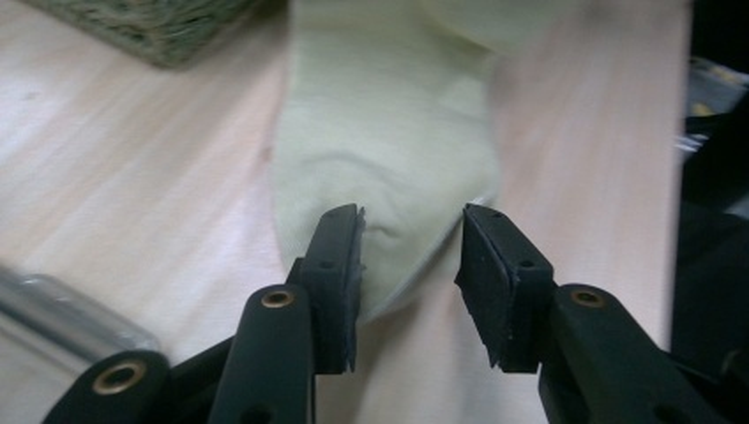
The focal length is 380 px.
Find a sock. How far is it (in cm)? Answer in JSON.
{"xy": [385, 147], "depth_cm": 12.7}
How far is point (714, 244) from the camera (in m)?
0.202
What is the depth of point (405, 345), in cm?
11.3
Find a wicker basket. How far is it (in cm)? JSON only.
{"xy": [159, 29], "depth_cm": 12.9}
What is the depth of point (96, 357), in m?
0.098
